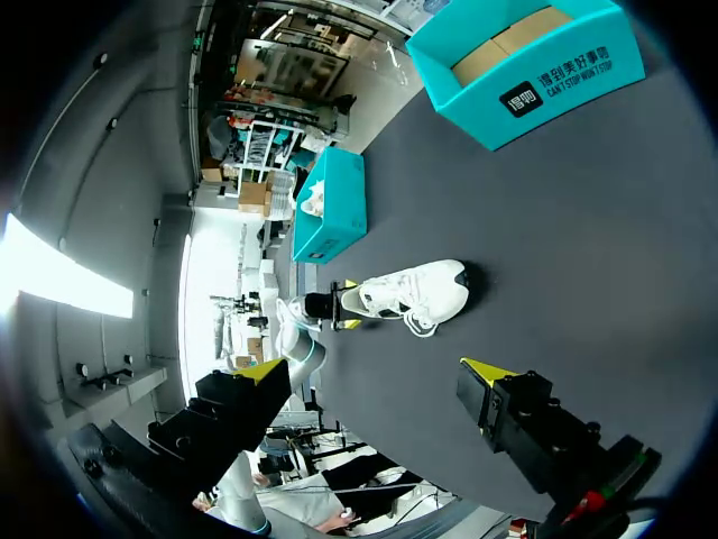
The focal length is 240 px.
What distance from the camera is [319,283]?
1036mm

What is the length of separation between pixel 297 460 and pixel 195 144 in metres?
5.20

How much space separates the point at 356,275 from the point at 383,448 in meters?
0.54

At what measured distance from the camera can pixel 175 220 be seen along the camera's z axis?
11.952ft

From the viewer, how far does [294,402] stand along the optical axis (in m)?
2.40

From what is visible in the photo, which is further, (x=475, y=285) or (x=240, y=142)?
(x=240, y=142)

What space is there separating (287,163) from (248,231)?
180.4 cm

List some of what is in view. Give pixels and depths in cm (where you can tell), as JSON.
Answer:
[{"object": "empty shoebox", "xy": [540, 73]}, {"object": "shoe", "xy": [425, 292], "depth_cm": 38.0}]

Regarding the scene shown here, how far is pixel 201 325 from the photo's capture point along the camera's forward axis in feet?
12.30

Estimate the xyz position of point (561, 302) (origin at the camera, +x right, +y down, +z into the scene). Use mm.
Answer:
(247, 35, 239)

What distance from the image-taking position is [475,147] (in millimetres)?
365

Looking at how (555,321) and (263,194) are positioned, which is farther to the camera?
(263,194)

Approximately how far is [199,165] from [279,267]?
3925mm

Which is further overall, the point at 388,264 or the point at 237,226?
the point at 237,226

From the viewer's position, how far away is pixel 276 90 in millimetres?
2488

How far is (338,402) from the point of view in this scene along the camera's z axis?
81.6 centimetres

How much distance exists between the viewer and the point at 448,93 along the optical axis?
0.29 meters

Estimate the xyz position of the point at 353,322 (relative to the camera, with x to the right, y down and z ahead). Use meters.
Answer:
(-0.053, 0.118, 0.588)
